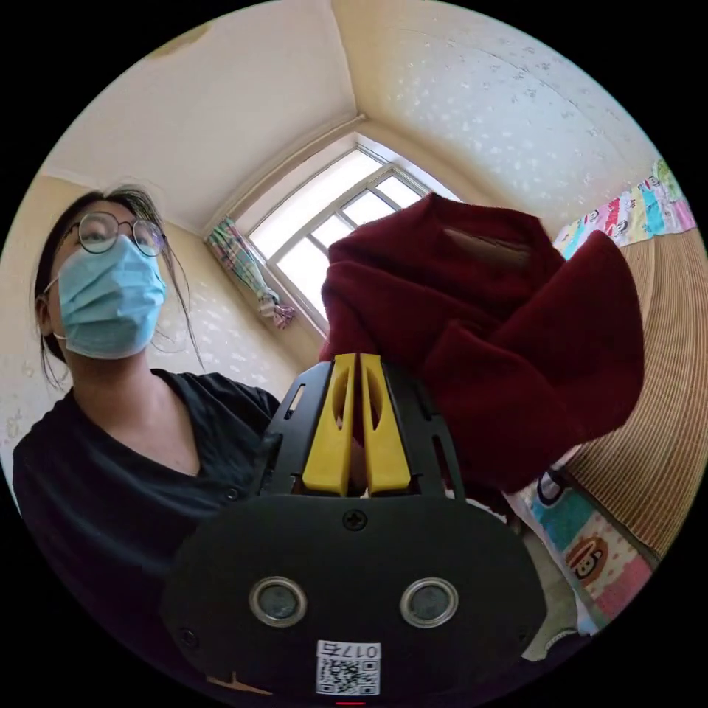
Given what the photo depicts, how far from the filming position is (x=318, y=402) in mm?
87

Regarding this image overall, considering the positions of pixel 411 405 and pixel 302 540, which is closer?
pixel 302 540

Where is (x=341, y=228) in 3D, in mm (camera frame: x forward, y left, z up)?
(1794, 116, 1294)

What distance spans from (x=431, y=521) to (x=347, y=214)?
2.277 metres

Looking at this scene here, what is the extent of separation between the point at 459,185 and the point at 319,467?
217.5 centimetres

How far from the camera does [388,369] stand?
0.347ft

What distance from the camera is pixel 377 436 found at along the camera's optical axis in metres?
0.074

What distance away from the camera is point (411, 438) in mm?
72

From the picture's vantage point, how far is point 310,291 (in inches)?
74.62

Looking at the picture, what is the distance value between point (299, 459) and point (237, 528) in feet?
0.101

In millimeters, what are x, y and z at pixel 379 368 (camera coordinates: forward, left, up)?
(108, -13, -4)

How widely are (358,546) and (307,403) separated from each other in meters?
0.059

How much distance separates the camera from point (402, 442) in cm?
7.1

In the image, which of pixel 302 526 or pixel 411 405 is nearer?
pixel 302 526

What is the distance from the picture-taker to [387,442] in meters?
0.071

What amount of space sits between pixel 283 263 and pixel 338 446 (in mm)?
2226

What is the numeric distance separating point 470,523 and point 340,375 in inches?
3.21

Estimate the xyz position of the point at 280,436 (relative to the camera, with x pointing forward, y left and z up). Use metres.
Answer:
(0.073, 0.028, -0.029)

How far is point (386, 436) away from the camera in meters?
0.073

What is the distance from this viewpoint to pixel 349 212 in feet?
5.763
